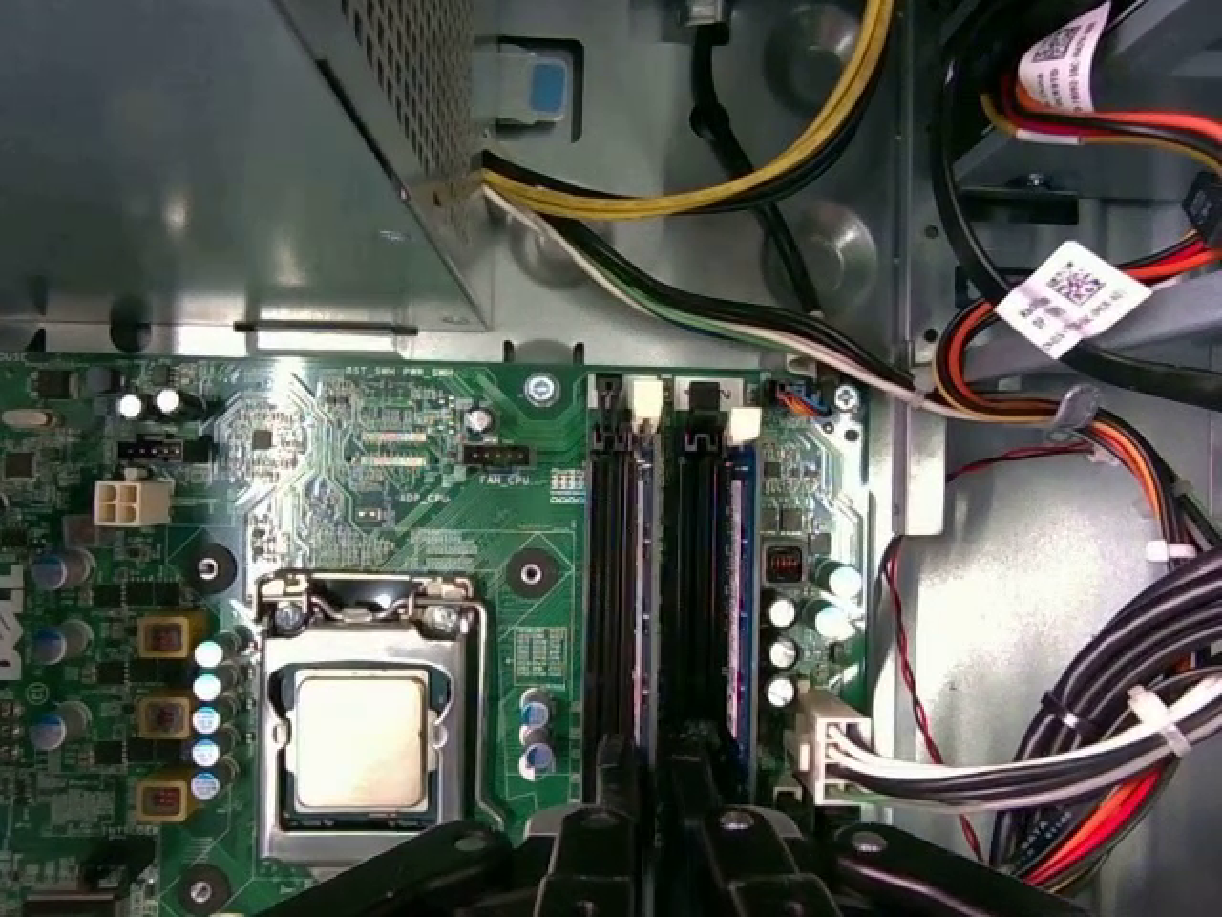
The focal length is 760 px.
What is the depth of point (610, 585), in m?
0.172
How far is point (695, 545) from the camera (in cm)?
16.9
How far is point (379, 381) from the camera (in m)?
0.179
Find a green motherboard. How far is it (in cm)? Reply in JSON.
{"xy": [214, 520], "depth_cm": 17.6}
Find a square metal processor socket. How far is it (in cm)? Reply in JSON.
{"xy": [358, 749], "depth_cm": 17.2}
